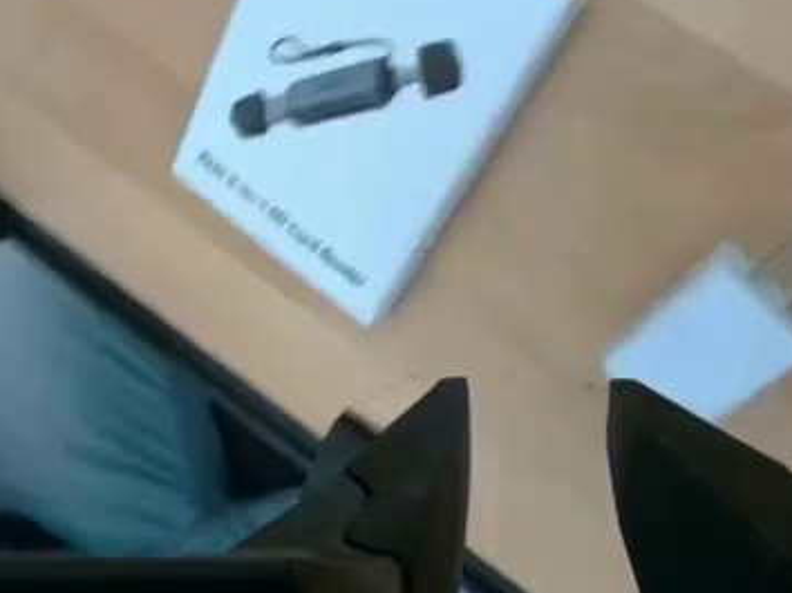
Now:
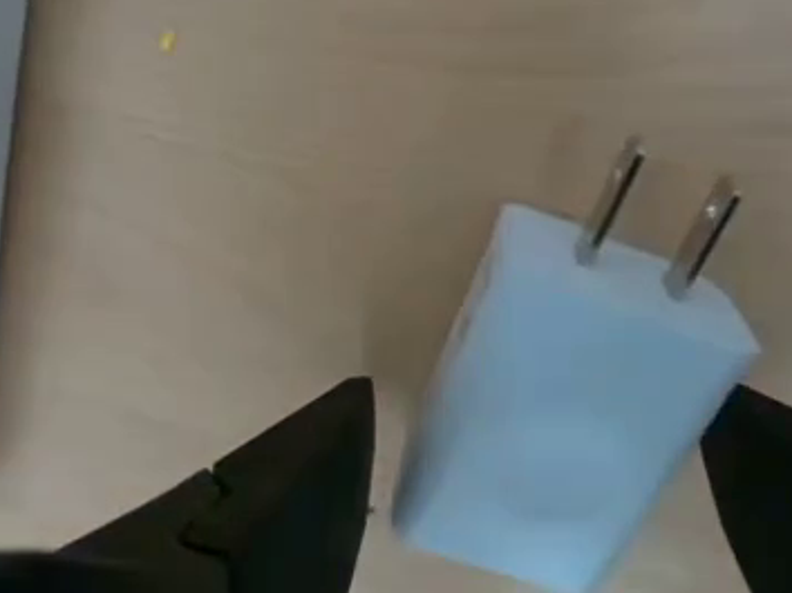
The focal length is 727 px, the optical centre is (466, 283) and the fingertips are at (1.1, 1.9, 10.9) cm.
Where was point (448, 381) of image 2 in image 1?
[653, 316]
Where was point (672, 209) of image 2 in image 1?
out of view
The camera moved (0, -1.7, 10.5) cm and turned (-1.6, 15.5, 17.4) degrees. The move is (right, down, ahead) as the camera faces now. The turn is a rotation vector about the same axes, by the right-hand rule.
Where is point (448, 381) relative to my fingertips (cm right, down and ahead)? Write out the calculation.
Same point in image 1: (653, 316)
Lens distortion: small
With the camera's turn undone = (653, 316) rotated by (1.6, -15.5, -17.4) degrees = (453, 269)
Disparity in y = 269 - 381 = -112 px
Pixels from centre = 269 - 283 = -14 px
Depth = (focal length · move down - pixels from centre · move ahead) / disparity = (727 · (-1.7) - (-14) · 10.5) / (-112) = (-1235.9 - (-147)) / (-112) = -1088.9 / (-112) = 9.7 cm
Right of the camera = (x - centre x) · depth / focal length = (448 - 466) · 9.7 / 727 = -0.2 cm
Down from the camera = (y - centre y) · depth / focal length = (381 - 283) · 9.7 / 727 = 1.3 cm
From the fingertips = (right, down, depth) - fingertips = (-0.2, 1.3, 9.7) - (1.1, 1.9, 10.9) = (-1.3, -0.6, -1.2) cm
Between the fingers? yes
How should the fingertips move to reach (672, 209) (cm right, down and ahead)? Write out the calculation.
Same point in image 1: out of view, so can't triangulate
Estimated depth ≈ 10.0 cm
Right of the camera = (x - centre x) · depth / focal length = (672 - 466) · 10.0 / 727 = 2.8 cm
Down from the camera = (y - centre y) · depth / focal length = (209 - 283) · 10.0 / 727 = -1.0 cm
From the fingertips = (right, down, depth) - fingertips = (2.8, -1.0, 10.0) - (1.1, 1.9, 10.9) = (1.7, -2.9, -0.9) cm
Between the fingers? no
